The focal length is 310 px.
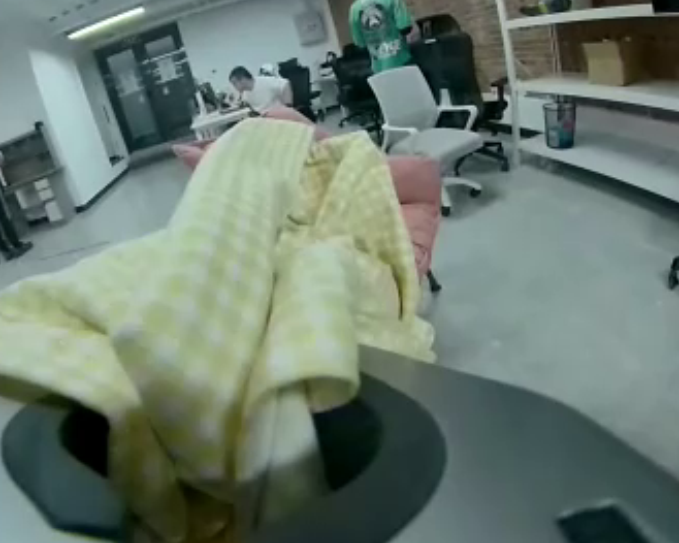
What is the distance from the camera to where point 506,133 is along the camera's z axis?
2.263m

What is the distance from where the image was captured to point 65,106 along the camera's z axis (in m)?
2.674

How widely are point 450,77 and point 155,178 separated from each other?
12.657ft

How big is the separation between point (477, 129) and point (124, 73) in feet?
16.734

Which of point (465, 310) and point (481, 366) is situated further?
point (465, 310)

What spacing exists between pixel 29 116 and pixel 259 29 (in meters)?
3.772

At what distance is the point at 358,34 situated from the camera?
6.770 feet

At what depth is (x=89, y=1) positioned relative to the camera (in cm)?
216.1

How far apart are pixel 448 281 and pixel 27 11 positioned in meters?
5.062

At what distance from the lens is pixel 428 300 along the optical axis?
4.628ft

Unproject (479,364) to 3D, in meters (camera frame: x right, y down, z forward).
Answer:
(0.482, 0.326, 1.136)

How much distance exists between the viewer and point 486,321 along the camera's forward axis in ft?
4.192

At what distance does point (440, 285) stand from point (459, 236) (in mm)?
427

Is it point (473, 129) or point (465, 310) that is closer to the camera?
point (465, 310)

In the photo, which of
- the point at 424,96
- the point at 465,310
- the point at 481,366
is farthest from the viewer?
the point at 424,96

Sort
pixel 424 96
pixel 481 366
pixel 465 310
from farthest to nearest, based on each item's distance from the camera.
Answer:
pixel 424 96
pixel 465 310
pixel 481 366

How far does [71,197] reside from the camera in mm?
2907

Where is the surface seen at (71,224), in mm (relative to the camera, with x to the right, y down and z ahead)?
(-3090, -368, 2770)

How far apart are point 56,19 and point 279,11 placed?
3.586m

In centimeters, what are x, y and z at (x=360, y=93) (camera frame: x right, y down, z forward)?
(34.9, -203.7, 337.9)

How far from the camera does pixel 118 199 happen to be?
10.694 ft

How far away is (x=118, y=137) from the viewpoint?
3965 millimetres
